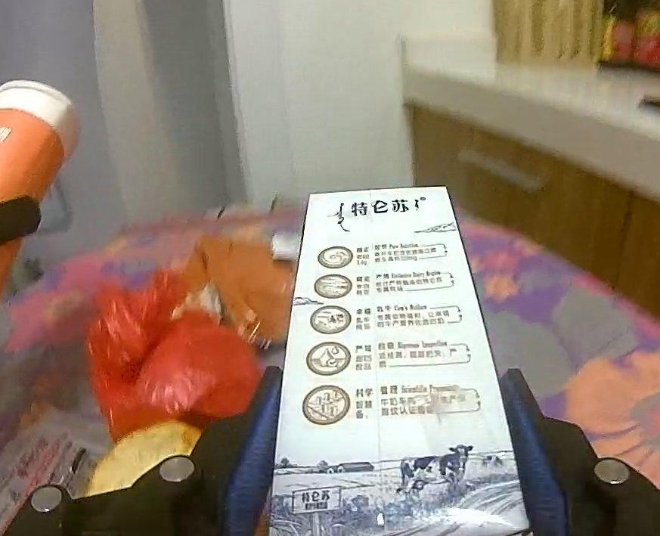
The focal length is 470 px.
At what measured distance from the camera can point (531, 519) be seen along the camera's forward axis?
7.5 cm

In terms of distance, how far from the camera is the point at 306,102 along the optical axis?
1.990ft

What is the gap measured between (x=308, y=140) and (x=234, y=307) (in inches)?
15.76

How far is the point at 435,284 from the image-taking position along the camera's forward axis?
13.2 centimetres

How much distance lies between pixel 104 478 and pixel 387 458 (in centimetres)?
15.8

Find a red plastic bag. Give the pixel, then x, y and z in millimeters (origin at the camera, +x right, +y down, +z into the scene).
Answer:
(165, 360), at (-77, 42, 204)

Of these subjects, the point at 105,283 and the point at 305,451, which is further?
the point at 105,283

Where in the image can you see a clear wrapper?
(14, 481)

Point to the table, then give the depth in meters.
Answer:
(642,405), 0.203 meters

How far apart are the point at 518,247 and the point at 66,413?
360mm

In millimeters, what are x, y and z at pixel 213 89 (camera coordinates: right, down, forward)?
(-241, -353, 866)

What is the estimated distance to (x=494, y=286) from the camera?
318 mm

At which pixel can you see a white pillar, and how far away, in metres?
[249, 4], 0.513 metres

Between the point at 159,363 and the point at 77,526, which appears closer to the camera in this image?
the point at 77,526

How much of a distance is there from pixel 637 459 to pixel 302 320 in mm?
181

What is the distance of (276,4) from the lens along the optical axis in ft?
1.721

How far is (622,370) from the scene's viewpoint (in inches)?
8.91

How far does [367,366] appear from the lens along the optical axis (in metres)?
0.113

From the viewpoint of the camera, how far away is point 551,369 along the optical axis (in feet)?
0.793

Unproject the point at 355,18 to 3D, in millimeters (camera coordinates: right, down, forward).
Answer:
(26, -340, 572)

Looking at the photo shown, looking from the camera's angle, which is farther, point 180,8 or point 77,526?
point 180,8
